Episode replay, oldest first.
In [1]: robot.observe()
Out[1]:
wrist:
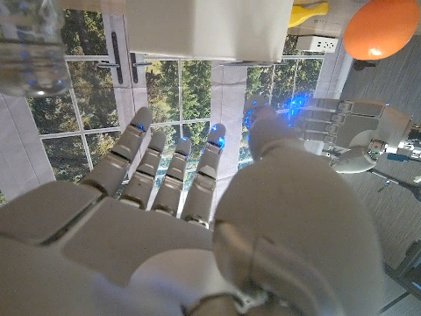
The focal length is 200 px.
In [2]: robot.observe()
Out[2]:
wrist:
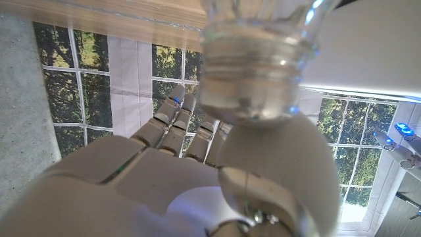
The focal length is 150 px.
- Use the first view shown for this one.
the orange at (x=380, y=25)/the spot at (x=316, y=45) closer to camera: orange at (x=380, y=25)
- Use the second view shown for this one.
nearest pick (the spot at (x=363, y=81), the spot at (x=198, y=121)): spot at (x=363, y=81)
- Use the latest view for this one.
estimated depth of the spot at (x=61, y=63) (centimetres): 52.2
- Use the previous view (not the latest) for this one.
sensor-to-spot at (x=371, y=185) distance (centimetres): 184.0
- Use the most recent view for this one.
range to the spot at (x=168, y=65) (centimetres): 55.0
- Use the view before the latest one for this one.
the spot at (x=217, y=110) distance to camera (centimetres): 76.9
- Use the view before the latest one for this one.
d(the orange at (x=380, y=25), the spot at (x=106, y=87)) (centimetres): 61.2
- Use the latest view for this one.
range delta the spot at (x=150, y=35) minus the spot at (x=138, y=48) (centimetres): -11.6
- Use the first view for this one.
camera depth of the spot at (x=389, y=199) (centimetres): 175.6
